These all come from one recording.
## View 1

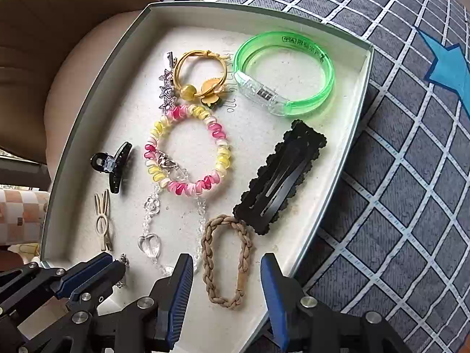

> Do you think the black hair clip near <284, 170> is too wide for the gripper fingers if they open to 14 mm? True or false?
true
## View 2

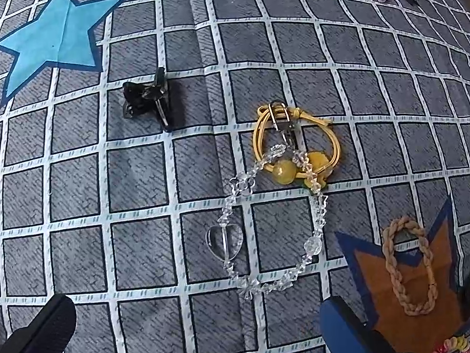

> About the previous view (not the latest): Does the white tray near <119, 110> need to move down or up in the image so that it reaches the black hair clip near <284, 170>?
down
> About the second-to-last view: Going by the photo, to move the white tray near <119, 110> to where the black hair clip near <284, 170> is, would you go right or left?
right
